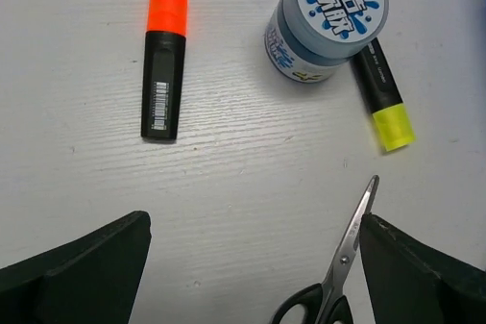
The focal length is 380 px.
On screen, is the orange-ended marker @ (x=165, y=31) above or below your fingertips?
above
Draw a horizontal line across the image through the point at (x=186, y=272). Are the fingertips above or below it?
above
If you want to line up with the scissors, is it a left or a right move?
right
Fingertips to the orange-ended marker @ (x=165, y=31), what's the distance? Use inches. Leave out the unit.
6.6
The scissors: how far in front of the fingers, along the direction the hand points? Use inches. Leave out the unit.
1.0
